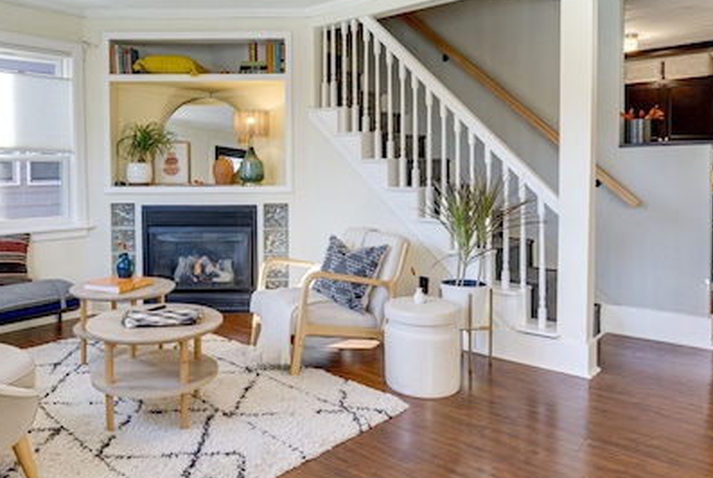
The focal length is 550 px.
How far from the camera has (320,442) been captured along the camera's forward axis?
2493 mm

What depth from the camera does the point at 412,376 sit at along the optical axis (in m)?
3.03

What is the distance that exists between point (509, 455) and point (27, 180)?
3.96 meters

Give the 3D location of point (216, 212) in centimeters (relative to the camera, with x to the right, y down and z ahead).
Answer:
(-121, -23, 458)

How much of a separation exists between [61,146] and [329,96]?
2.29 meters

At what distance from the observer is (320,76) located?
14.9ft

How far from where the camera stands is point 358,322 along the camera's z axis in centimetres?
337

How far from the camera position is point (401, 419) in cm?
277

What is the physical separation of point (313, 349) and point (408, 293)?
2.96ft

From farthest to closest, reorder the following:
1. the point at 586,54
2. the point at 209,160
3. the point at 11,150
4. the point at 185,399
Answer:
the point at 209,160
the point at 11,150
the point at 586,54
the point at 185,399

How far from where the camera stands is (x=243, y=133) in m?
4.79

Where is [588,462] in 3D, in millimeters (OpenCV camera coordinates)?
(938, 906, 2451)

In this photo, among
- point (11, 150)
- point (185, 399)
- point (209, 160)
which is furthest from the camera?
point (209, 160)

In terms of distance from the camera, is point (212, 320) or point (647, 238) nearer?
point (212, 320)

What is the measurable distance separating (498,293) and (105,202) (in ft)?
10.6

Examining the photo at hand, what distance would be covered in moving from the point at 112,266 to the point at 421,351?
114 inches

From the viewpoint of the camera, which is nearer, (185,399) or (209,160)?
(185,399)

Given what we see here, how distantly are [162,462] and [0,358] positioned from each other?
0.83 metres

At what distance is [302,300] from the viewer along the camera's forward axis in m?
3.23

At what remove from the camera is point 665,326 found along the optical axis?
13.8 ft

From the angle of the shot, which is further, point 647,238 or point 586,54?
point 647,238

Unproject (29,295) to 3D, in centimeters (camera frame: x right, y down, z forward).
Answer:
(-234, 40, 376)

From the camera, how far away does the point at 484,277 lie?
3676 mm
